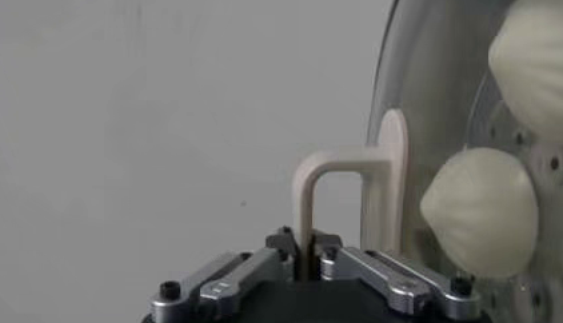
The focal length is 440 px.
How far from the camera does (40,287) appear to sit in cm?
56.0

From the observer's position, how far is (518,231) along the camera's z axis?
0.233 meters

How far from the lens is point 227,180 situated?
1.788 feet

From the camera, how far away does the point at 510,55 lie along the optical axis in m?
0.182

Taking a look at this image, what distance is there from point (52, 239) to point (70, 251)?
2.6cm

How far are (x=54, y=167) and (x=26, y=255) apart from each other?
119 mm

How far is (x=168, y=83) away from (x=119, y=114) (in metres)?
0.072

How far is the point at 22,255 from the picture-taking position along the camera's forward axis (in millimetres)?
554

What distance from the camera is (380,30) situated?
520mm

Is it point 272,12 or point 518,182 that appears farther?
point 272,12

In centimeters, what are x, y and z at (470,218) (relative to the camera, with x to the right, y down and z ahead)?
(10.4, 3.1, 24.3)

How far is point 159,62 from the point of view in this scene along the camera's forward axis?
523mm

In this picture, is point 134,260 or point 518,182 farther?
point 134,260

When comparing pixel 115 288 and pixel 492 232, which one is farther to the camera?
pixel 115 288

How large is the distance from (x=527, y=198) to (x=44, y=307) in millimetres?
569

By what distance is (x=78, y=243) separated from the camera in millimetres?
553

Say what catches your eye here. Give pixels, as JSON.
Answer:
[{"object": "clear glass cover", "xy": [435, 62]}]

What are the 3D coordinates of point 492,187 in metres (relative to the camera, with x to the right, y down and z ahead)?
(0.115, 0.014, 0.239)
